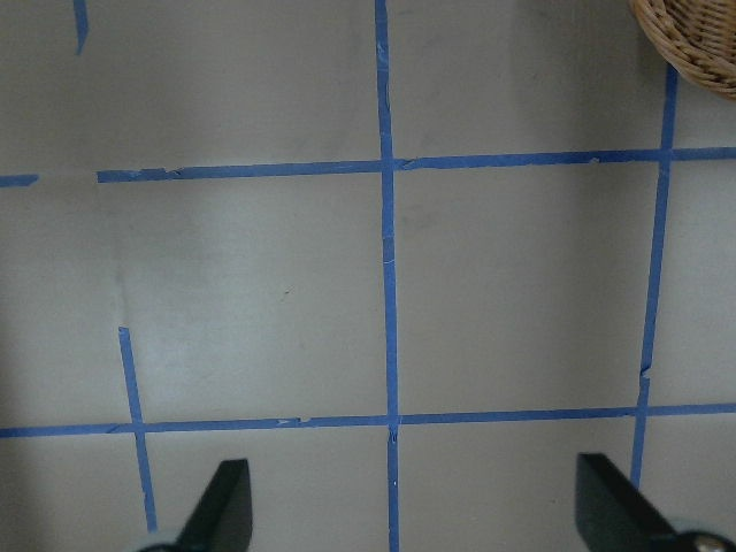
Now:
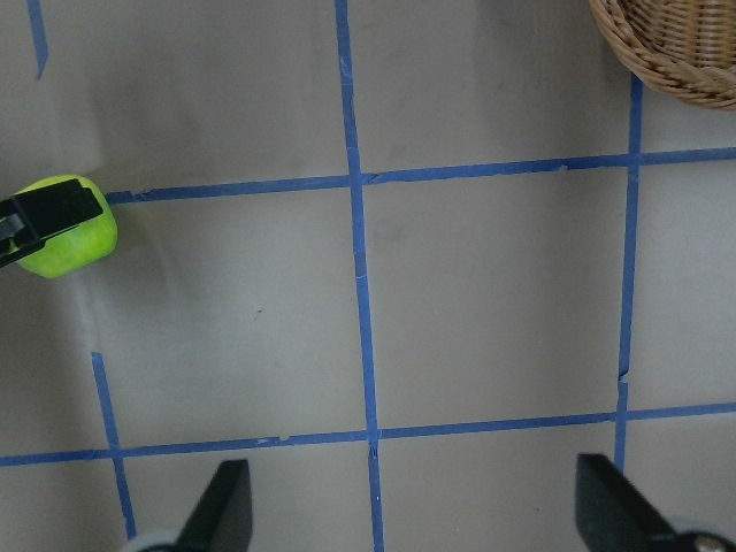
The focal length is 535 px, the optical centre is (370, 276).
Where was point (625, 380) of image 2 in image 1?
[646, 375]
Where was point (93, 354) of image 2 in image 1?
[120, 328]
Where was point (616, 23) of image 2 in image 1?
[658, 15]
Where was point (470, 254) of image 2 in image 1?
[498, 243]
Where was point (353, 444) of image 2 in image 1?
[373, 428]
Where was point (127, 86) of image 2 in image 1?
[165, 64]
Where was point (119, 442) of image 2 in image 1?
[141, 416]
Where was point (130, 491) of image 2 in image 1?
[151, 466]
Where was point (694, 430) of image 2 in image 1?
[713, 429]
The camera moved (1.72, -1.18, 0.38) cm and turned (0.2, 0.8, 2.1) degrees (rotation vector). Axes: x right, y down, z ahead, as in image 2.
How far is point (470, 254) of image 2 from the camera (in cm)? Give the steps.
In image 1: (498, 243)
Lens distortion: small
Corrected for the turn = (498, 243) rotated by (-0.2, -0.8, -2.1) degrees = (489, 240)
Shift in x = 489 - 470 = 19 px
Pixels from centre = 489 - 370 = 119 px
Depth = (focal length · move right - pixels from centre · move ahead) / shift = (535 · 1.72 - 119 · 0.38) / 19 = (920.2 - 45.22) / 19 = 874.98 / 19 = 46.1 cm
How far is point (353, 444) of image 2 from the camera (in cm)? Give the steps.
In image 1: (373, 428)
Lens distortion: small
Corrected for the turn = (373, 428) rotated by (-0.2, -0.8, -2.1) degrees = (371, 430)
Shift in x = 371 - 353 = 18 px
Pixels from centre = 371 - 370 = 1 px
Depth = (focal length · move right - pixels from centre · move ahead) / shift = (535 · 1.72 - 1 · 0.38) / 18 = (920.2 - 0.38) / 18 = 919.82 / 18 = 51.1 cm
